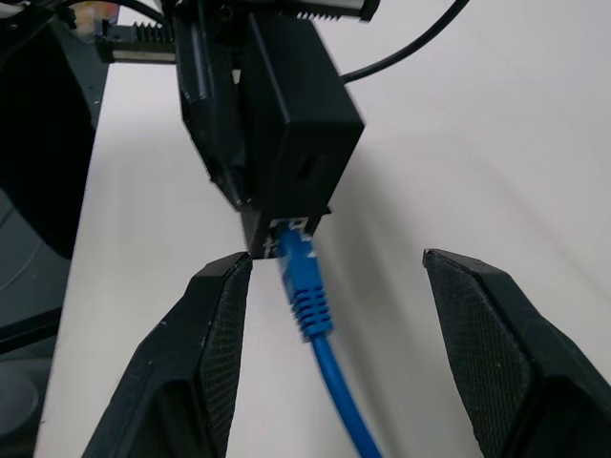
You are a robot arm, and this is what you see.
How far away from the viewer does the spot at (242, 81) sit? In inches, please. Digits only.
4.1
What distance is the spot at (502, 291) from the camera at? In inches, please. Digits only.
2.8
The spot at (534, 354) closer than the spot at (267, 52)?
Yes
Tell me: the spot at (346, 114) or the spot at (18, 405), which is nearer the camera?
spot at (346, 114)
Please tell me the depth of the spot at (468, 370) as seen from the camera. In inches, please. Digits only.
3.1
